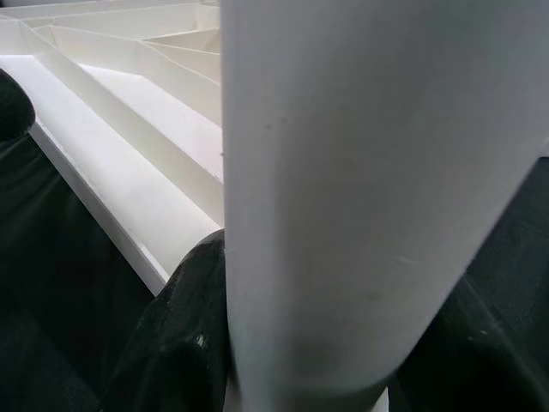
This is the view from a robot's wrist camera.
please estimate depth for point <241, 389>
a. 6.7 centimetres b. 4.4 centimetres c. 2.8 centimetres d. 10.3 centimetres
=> a
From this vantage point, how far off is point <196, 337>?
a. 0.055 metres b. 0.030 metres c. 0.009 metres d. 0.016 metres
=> a
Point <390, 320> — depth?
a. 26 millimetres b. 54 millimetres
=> b
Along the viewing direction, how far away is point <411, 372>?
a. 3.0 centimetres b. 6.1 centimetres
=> b
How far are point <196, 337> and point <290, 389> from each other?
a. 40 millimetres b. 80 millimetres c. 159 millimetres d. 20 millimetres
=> d
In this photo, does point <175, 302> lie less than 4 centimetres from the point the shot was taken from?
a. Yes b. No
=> b
